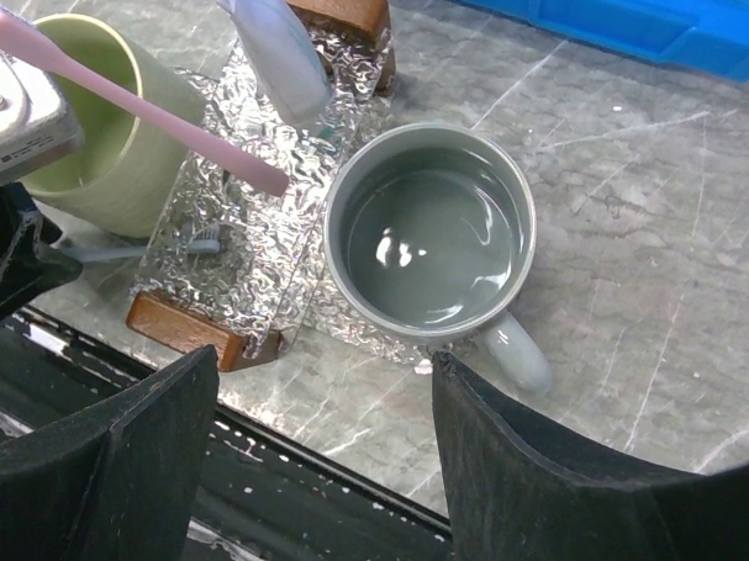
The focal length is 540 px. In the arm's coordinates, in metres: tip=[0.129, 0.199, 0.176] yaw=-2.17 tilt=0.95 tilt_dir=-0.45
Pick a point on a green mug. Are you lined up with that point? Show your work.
Green mug: at (107, 184)
Where the gripper would land, going straight down: (391, 344)
Gap right in the picture ≈ -0.125 m
Gap up in the picture ≈ 0.078 m
Picture right, in the arm's axes = (cos(yaw), sin(yaw)) = (cos(-2.17), sin(-2.17)) = (-0.564, -0.826)
Picture up, in the arm's axes = (-sin(yaw), cos(yaw)) = (0.826, -0.564)
Move = gap right * picture right + gap up * picture up = -0.125 * (-0.564, -0.826) + 0.078 * (0.826, -0.564) = (0.135, 0.059) m
Target = tip + move = (0.129, 0.199) + (0.135, 0.059) = (0.264, 0.258) m
Distance to move = sqrt(0.135^2 + 0.059^2) = 0.147 m
Lined up (within 0.02 m)? 0.147 >= 0.02, so no
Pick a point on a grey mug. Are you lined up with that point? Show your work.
Grey mug: at (431, 206)
Where the gripper would land, going straight down: (391, 344)
Gap right in the picture ≈ 0.024 m
Gap up in the picture ≈ 0.077 m
Picture right, in the arm's axes = (cos(yaw), sin(yaw)) = (cos(-2.17), sin(-2.17)) = (-0.564, -0.826)
Picture up, in the arm's axes = (-sin(yaw), cos(yaw)) = (0.826, -0.564)
Move = gap right * picture right + gap up * picture up = 0.024 * (-0.564, -0.826) + 0.077 * (0.826, -0.564) = (0.050, -0.063) m
Target = tip + move = (0.129, 0.199) + (0.050, -0.063) = (0.179, 0.136) m
Distance to move = sqrt(0.050^2 + (-0.063)^2) = 0.080 m
Lined up (within 0.02 m)? 0.080 >= 0.02, so no
